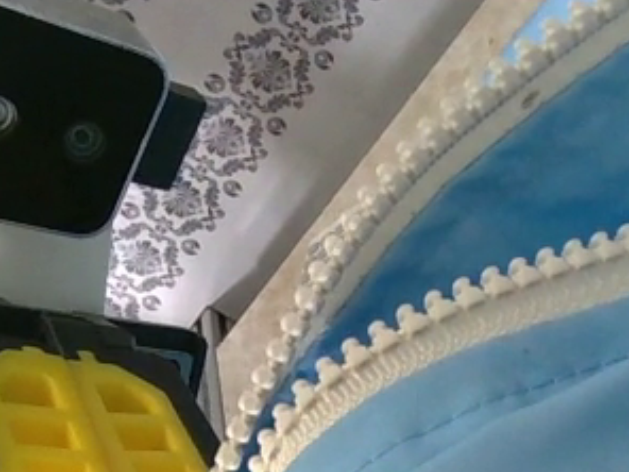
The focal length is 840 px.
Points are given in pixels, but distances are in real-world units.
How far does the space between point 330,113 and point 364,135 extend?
0.032 m

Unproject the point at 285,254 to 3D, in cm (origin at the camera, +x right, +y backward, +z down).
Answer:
(-2.4, -69.8, 1.6)

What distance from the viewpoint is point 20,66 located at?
15.4 centimetres

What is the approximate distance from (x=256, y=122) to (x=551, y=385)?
1.888ft

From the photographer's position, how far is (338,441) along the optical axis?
9.1 cm

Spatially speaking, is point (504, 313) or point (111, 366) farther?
point (111, 366)

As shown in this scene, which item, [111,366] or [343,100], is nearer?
[111,366]

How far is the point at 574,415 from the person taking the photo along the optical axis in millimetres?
85

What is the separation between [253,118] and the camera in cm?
65.2

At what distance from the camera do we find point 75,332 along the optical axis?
0.169m

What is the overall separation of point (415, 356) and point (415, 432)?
0.010m

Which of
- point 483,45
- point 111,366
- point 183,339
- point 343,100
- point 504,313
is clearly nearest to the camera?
point 504,313

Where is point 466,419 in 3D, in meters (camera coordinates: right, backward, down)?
(0.016, -0.089, 0.020)

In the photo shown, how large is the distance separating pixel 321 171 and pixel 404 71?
98 mm

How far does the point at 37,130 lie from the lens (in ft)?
0.529

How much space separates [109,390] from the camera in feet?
0.508

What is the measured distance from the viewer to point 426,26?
2.119 ft

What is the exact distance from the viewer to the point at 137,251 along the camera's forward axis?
0.678 meters

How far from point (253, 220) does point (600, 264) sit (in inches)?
23.16

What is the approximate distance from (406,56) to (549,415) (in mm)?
588

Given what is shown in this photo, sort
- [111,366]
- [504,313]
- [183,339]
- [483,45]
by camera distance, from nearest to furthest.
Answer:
[504,313] < [111,366] < [183,339] < [483,45]

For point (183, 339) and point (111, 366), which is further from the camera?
point (183, 339)

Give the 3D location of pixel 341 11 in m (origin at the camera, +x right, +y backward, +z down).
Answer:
(0.019, -0.633, -0.160)
